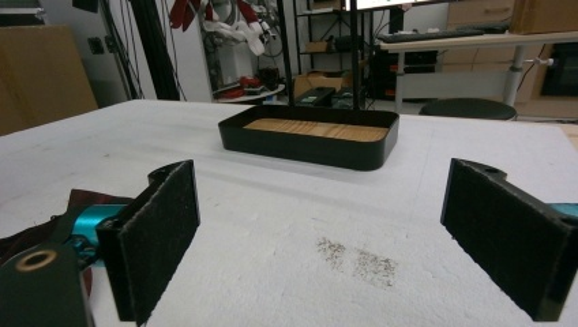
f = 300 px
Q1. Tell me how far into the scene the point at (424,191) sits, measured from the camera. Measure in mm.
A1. 237 mm

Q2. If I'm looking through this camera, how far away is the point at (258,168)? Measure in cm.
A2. 30.4 cm

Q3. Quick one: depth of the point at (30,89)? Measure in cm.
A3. 151.1 cm

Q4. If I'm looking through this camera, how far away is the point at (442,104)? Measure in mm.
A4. 1161 mm

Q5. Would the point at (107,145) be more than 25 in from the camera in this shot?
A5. no

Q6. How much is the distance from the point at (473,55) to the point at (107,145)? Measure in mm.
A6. 2323 mm

